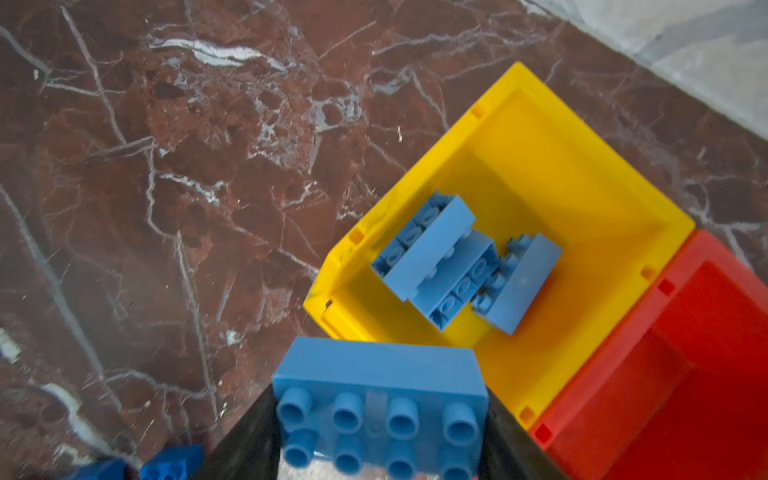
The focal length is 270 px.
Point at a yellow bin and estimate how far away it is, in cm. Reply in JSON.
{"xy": [537, 175], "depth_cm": 18.1}
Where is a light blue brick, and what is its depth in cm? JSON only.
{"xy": [441, 222], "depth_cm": 15.6}
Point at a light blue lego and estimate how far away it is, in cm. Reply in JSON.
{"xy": [388, 405], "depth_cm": 7.9}
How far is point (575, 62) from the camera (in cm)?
22.7
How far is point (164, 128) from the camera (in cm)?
23.1
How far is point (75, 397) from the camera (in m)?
0.210
